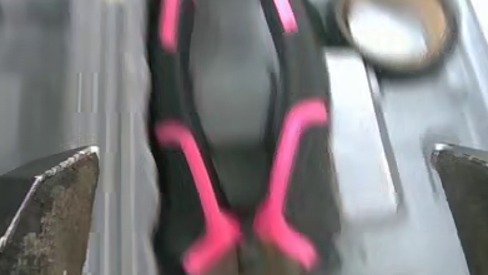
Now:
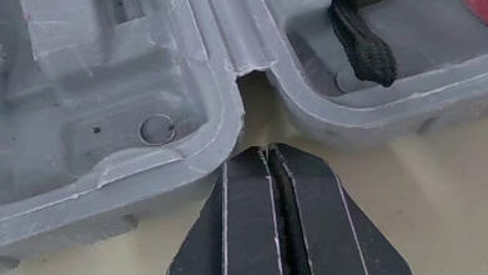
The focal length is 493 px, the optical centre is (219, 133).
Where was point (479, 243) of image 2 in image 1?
out of view
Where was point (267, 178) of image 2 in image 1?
out of view
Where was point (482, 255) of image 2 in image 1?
out of view
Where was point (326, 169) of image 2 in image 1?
out of view
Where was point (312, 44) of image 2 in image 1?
out of view
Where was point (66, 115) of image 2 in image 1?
out of view
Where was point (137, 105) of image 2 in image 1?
out of view
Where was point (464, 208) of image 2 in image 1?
out of view
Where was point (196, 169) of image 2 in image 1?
out of view
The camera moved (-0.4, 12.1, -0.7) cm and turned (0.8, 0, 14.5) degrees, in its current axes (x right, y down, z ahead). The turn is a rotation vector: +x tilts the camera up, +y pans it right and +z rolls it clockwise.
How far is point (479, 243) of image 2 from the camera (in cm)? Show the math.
Match in image 1: out of view, so can't triangulate
Estimated depth ≈ 9.8 cm
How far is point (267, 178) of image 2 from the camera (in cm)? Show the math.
Match in image 1: out of view, so can't triangulate
Estimated depth ≈ 8.2 cm
